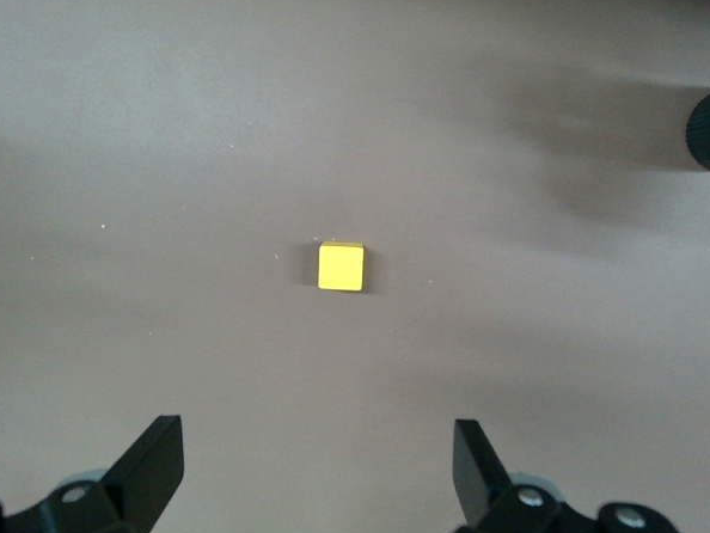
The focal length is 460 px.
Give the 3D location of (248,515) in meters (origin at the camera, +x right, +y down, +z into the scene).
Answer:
(-0.147, 0.341, 0.632)

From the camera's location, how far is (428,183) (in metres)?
0.56

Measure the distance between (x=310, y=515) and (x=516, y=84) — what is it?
0.61 metres

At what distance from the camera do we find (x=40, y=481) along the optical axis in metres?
0.63

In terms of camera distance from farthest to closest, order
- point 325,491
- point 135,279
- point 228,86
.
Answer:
point 325,491 → point 135,279 → point 228,86

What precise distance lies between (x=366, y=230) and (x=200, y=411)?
12.79 inches

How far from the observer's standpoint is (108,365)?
1.979 ft

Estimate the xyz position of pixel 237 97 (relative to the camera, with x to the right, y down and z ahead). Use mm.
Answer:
(-141, -202, 549)

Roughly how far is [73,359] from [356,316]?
377 mm

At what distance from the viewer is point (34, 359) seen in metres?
0.60

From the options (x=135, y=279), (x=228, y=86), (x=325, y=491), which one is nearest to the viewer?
(x=228, y=86)

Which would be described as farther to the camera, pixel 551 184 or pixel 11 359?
pixel 11 359

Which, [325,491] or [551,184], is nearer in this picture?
[551,184]

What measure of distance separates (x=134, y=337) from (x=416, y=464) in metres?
0.41

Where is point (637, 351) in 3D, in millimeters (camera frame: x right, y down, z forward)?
(359, 109, 585)

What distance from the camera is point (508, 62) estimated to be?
0.54 m

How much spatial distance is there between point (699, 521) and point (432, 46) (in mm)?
708

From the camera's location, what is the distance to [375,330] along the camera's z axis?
58.9cm

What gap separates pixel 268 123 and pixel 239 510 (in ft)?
1.69

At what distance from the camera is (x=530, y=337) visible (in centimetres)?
58.6

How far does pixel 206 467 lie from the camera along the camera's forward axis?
2.042 ft

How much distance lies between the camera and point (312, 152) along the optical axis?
55.7 cm

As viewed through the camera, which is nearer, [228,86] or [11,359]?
[228,86]
